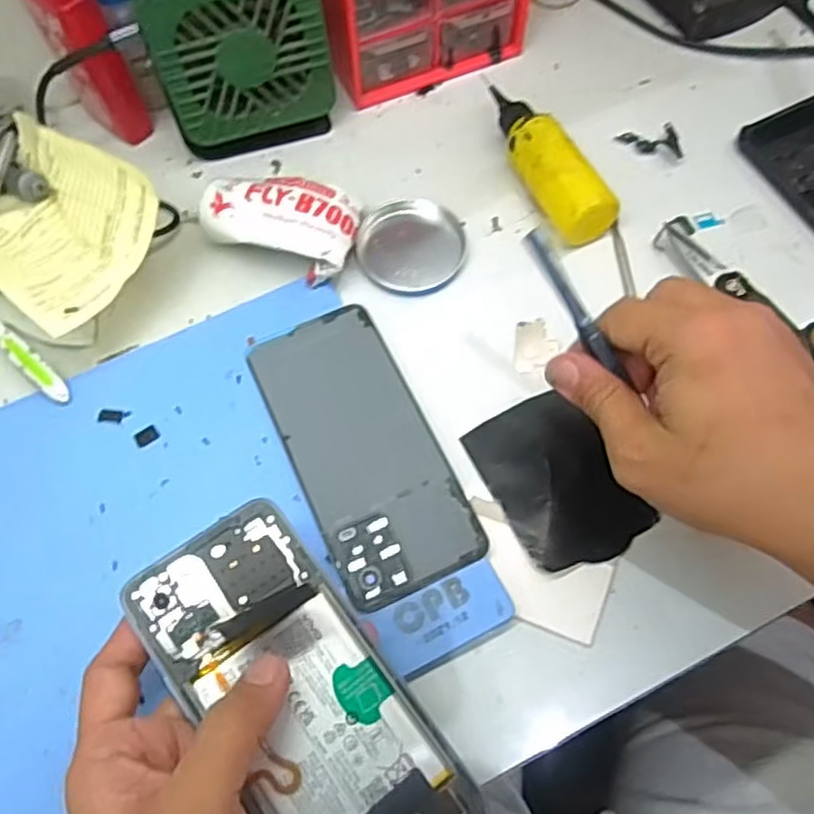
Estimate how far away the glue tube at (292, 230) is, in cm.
41.6
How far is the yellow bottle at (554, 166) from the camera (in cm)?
43.2
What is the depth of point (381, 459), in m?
0.367
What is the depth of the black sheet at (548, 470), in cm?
36.7
